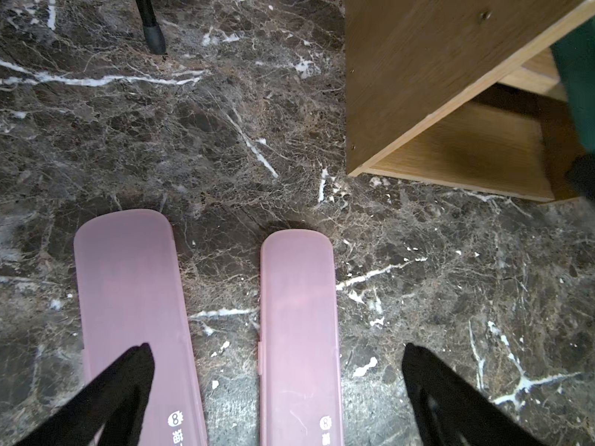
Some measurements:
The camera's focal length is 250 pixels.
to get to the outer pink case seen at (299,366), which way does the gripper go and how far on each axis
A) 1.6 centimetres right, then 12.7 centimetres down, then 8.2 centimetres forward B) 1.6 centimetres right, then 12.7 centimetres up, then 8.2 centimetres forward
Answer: A) 1.6 centimetres right, then 12.7 centimetres down, then 8.2 centimetres forward
